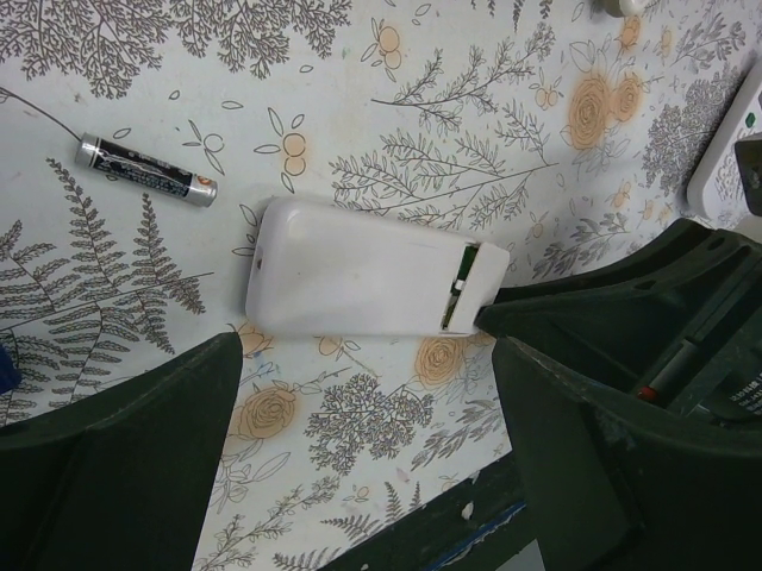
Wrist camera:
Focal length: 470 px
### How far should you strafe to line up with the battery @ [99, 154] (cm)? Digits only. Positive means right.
-8.1

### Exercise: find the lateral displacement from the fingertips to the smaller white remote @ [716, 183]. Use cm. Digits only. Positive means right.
+27.1

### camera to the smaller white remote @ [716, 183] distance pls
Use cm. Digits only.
36.3

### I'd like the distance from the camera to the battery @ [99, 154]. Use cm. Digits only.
14.0

